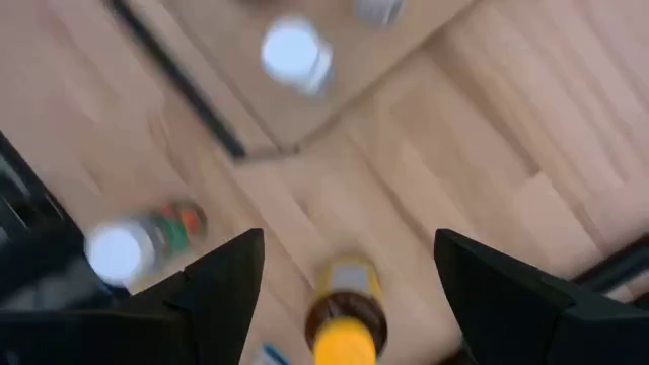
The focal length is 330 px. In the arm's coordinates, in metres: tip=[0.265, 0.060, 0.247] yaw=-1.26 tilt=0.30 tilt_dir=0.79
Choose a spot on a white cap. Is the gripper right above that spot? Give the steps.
White cap: at (120, 253)
Spot straight below the gripper: (364, 180)
Error right in the image ≈ -0.202 m
Error up in the image ≈ -0.056 m
Image right, in the arm's axes = (cos(yaw), sin(yaw)) = (cos(-1.26), sin(-1.26)) = (0.306, -0.952)
Image up, in the arm's axes = (-sin(yaw), cos(yaw)) = (0.952, 0.306)
Move = error right · image right + error up · image up = -0.202 · (0.306, -0.952) + (-0.056) · (0.952, 0.306) = (-0.115, 0.175) m
New position = tip + move = (0.265, 0.060) + (-0.115, 0.175) = (0.150, 0.235) m
Length of the move = √((-0.115)² + 0.175²) = 0.209 m
Lined up (within 0.02 m)? 0.209 ≥ 0.02, so no
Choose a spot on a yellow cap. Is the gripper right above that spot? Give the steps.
Yellow cap: at (343, 348)
Spot straight below the gripper: (364, 180)
Error right in the image ≈ -0.011 m
Error up in the image ≈ -0.114 m
Image right, in the arm's axes = (cos(yaw), sin(yaw)) = (cos(-1.26), sin(-1.26)) = (0.306, -0.952)
Image up, in the arm's axes = (-sin(yaw), cos(yaw)) = (0.952, 0.306)
Move = error right · image right + error up · image up = -0.011 · (0.306, -0.952) + (-0.114) · (0.952, 0.306) = (-0.112, -0.024) m
New position = tip + move = (0.265, 0.060) + (-0.112, -0.024) = (0.153, 0.036) m
Length of the move = √((-0.112)² + (-0.024)²) = 0.115 m
Lined up (within 0.02 m)? 0.115 ≥ 0.02, so no
